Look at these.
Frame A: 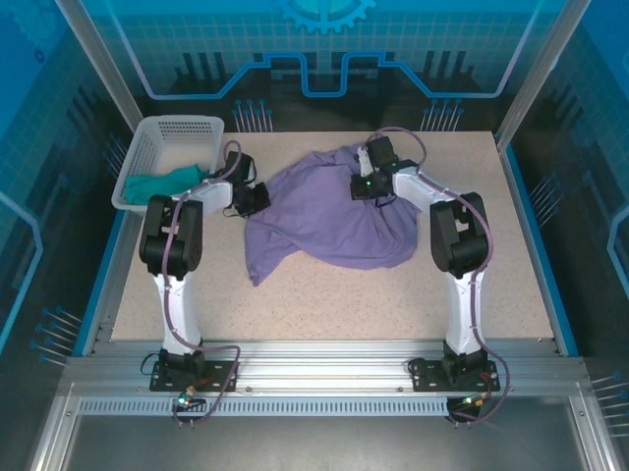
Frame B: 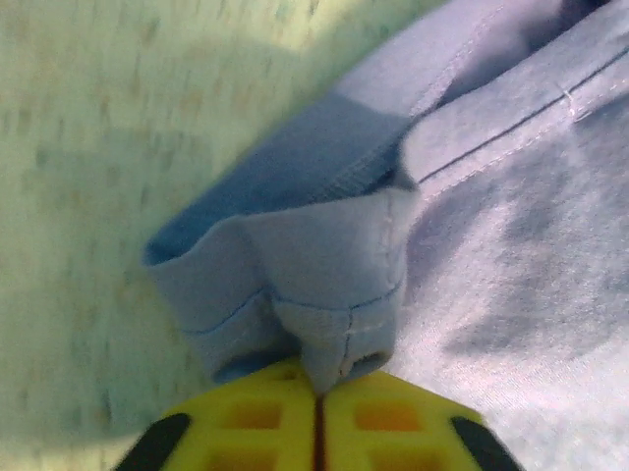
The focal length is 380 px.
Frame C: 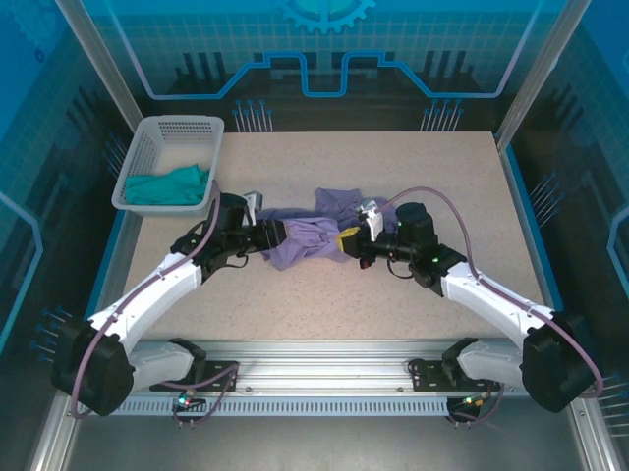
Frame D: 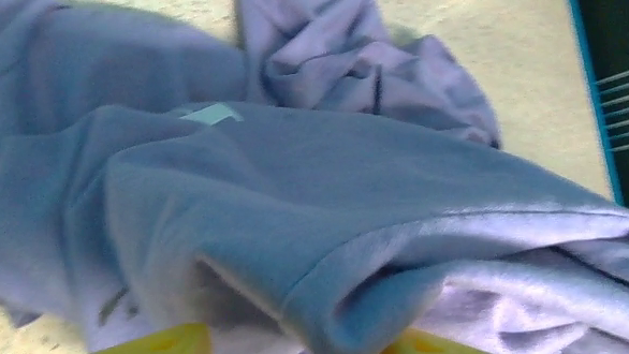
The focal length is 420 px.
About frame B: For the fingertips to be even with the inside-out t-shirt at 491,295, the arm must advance 2.5cm.
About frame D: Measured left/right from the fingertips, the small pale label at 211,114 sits 4.1cm to the left.
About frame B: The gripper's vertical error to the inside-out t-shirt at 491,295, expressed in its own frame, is 0.6cm up.
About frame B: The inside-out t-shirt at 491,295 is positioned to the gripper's right.
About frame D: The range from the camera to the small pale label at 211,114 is 20.3cm.
